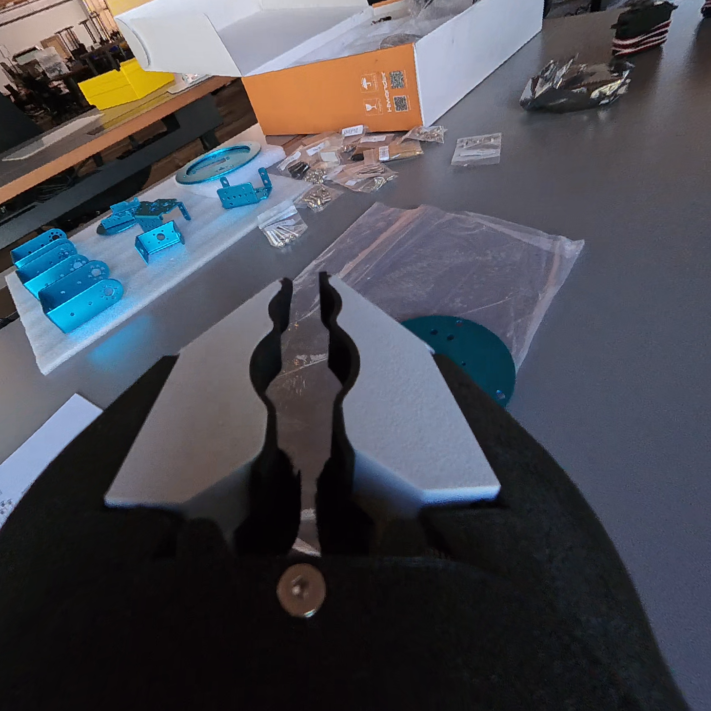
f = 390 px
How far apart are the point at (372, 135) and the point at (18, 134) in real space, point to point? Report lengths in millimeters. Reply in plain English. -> The point at (372, 135) and the point at (18, 134) sit about 2109 millimeters from each other.
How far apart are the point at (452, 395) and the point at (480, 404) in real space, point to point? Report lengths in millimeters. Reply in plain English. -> The point at (452, 395) and the point at (480, 404) sit about 6 millimeters from each other.
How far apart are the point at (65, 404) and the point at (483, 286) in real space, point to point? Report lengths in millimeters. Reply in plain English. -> The point at (65, 404) and the point at (483, 286) sit about 303 millimeters from each other.
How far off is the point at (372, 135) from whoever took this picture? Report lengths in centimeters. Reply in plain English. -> Measured from the camera, the point at (372, 135) is 45.0 centimeters away.
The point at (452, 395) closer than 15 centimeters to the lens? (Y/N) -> Y.
